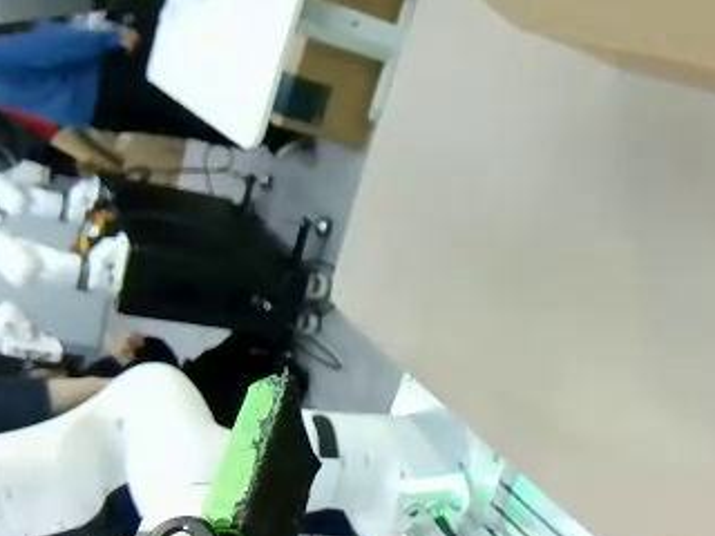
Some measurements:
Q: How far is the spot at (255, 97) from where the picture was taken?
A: 165.2 cm
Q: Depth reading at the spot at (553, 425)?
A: 64.7 cm
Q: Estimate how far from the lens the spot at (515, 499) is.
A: 85.9 cm
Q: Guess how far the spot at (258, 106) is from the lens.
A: 162.3 cm
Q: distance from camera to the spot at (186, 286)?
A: 292.5 cm
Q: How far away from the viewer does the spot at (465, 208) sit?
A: 79.6 cm
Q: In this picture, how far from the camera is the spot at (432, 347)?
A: 81.4 cm
